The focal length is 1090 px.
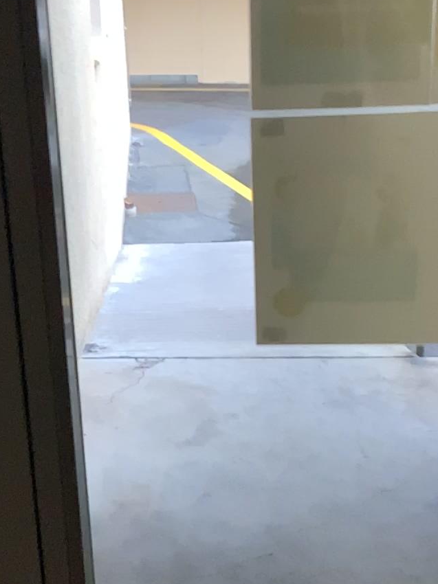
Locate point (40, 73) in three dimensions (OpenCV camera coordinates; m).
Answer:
(-0.21, -0.26, 1.30)

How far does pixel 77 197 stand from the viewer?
3.49m

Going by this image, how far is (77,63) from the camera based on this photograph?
12.0 feet

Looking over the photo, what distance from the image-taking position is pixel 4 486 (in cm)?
145

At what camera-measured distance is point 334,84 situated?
132 centimetres

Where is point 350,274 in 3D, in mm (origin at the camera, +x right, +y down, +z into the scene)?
(167, -22, 1400)

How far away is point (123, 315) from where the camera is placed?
386cm

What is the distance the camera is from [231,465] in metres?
3.22

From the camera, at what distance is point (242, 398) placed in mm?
3647

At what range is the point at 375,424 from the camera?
343 centimetres

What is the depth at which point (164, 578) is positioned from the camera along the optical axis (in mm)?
2695

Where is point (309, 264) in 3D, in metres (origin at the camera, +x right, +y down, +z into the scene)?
(0.11, -0.03, 1.40)

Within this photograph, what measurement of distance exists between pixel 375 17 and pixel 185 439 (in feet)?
7.35
